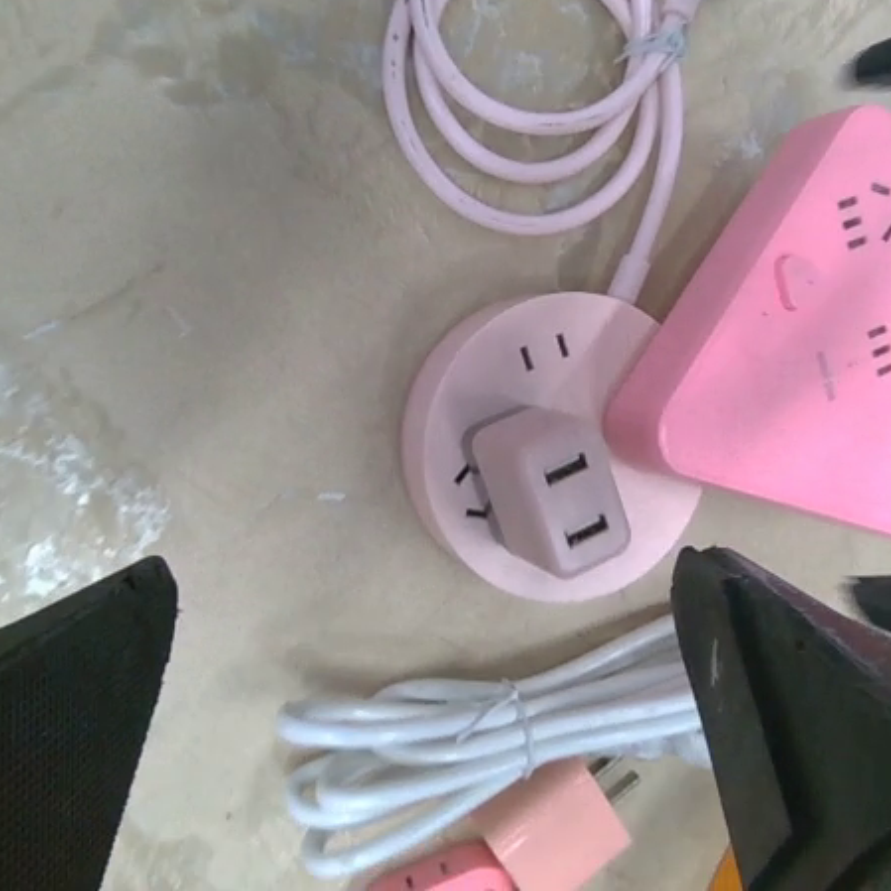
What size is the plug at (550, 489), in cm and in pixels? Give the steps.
True size: about 5.1 cm
Opposite edges: (523, 408), (579, 574)
Size in the image = sqrt((579 - 523)^2 + (574 - 408)^2) = 175 px
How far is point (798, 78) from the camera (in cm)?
32.0
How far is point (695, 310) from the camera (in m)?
0.26
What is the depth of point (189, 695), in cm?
27.2
